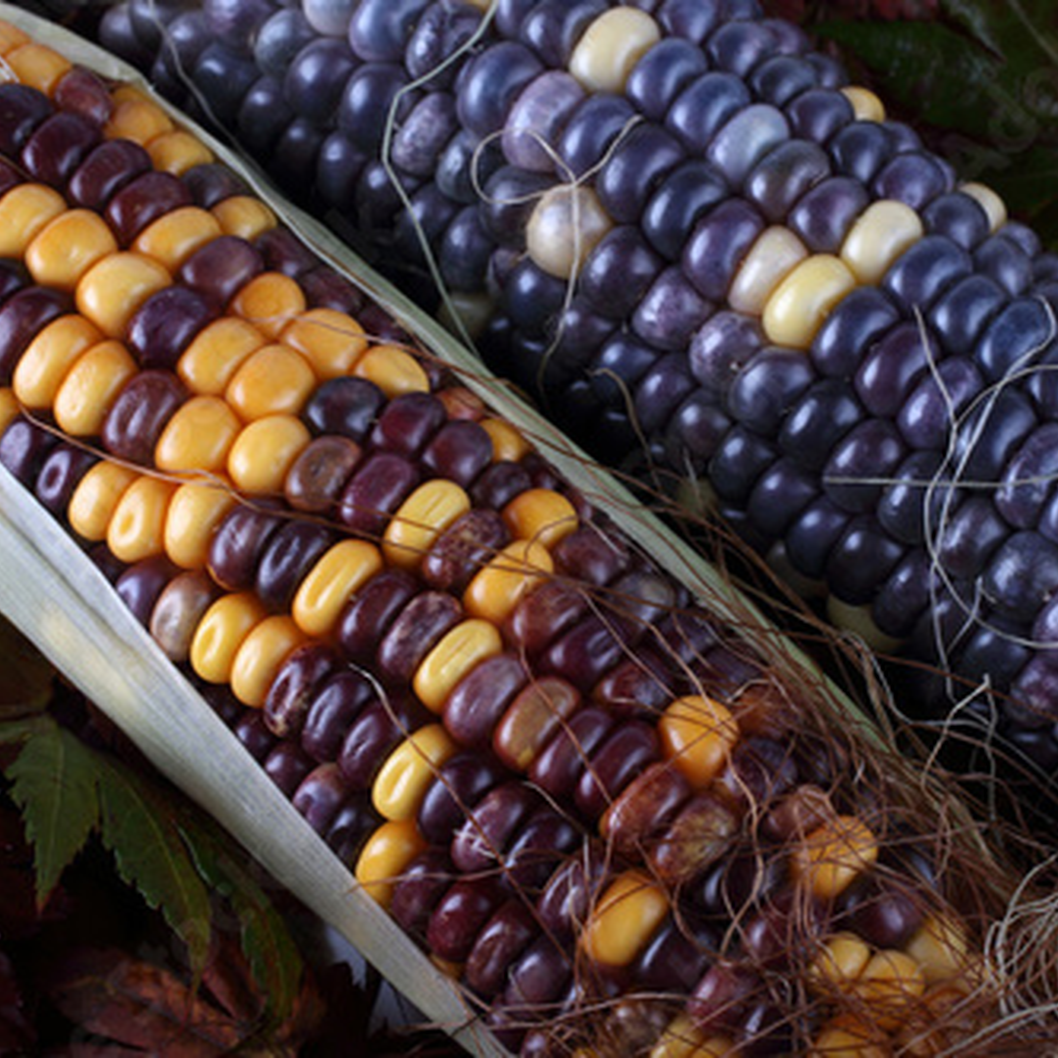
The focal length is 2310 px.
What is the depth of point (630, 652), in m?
0.187
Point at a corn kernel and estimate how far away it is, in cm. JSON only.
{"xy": [624, 919], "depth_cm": 17.8}
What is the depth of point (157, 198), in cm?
19.7
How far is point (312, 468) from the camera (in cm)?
19.0
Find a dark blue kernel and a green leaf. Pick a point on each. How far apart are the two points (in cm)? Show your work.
Dark blue kernel: pixel (1037, 474), depth ≈ 19.4 cm
Green leaf: pixel (154, 856), depth ≈ 19.2 cm
Gap across the image ≈ 8.1 cm
Depth gap = 19.4 − 19.2 = 0.2 cm
Straight-line distance = √(gap across the image² + depth gap²) = √(8.1² + 0.2²) = 8.1 cm
